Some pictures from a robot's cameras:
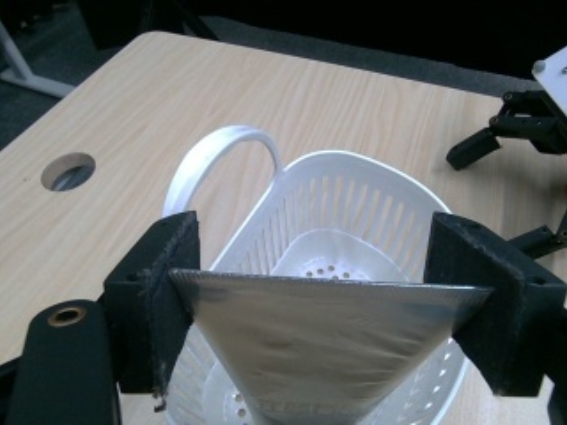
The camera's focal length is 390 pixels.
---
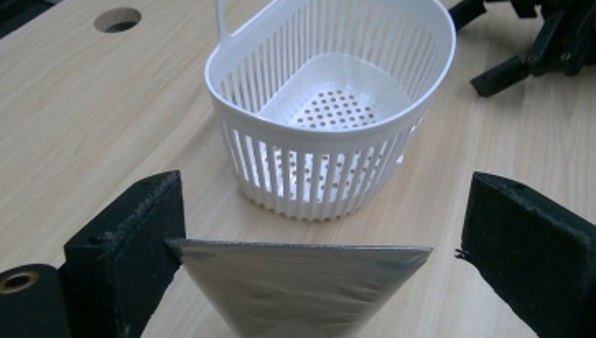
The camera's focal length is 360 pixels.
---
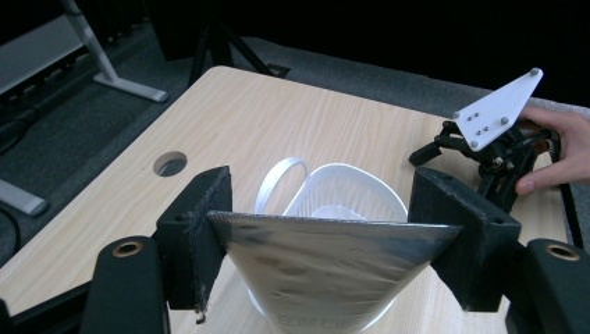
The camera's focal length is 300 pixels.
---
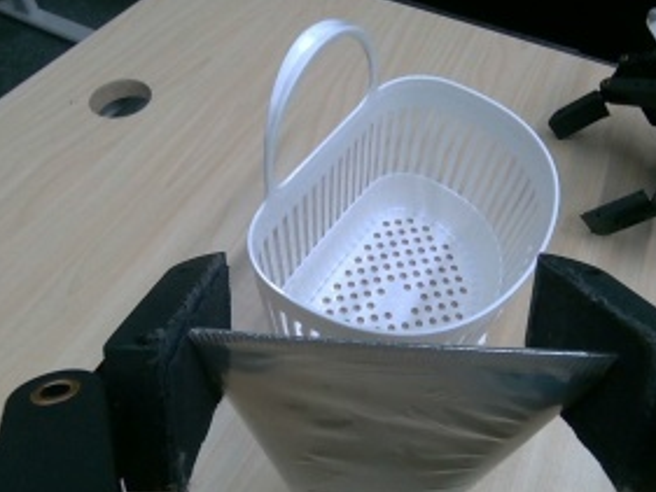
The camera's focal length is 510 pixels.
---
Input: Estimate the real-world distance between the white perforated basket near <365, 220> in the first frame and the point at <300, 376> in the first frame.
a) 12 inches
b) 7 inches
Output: b
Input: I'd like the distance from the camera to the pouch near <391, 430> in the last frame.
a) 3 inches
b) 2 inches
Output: a
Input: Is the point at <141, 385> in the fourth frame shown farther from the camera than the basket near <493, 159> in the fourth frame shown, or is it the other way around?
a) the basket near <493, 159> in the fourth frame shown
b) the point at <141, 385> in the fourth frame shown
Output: a
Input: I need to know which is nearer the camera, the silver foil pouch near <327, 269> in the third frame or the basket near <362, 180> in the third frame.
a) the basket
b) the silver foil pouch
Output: b
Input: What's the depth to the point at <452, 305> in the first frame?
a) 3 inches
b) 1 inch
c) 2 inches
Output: a
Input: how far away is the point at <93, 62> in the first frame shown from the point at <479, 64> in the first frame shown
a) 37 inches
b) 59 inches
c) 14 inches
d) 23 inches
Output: b
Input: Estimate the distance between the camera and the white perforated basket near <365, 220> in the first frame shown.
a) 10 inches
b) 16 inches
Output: a
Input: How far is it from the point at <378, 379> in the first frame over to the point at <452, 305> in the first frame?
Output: 1 inch
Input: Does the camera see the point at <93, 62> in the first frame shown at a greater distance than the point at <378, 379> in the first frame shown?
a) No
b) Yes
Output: b
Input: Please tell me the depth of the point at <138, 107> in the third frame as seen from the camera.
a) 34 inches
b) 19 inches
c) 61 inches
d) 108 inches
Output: c
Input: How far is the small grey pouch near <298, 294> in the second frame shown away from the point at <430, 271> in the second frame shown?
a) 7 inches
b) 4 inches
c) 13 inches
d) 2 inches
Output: a
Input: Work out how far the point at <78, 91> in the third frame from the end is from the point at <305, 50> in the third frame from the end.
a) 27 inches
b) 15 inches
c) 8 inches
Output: c
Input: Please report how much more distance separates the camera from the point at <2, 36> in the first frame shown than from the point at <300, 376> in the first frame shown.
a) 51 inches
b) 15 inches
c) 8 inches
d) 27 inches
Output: a
